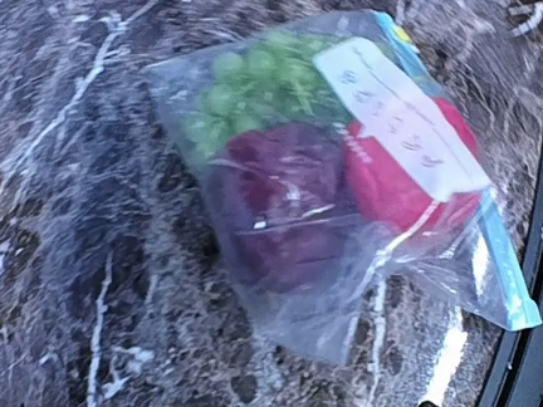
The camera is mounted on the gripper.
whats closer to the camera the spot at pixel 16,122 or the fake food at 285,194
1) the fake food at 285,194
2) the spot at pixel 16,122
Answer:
1
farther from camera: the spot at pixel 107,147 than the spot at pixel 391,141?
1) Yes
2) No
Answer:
1
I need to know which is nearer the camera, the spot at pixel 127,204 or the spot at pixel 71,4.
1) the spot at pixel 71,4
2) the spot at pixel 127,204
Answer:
2
